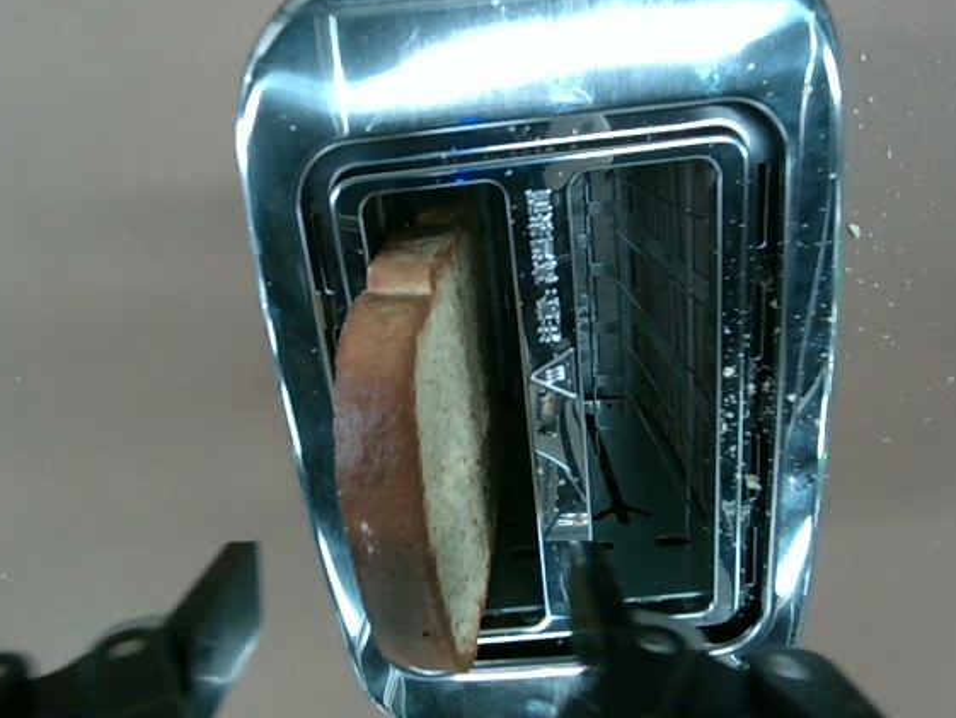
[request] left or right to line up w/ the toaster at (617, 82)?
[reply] Going by the photo, right.
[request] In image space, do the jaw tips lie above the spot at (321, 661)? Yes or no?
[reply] Yes.
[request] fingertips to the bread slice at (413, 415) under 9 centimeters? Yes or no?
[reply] Yes
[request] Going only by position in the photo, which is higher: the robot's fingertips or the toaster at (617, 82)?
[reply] In the photo, the toaster at (617, 82) appears higher than the robot's fingertips.
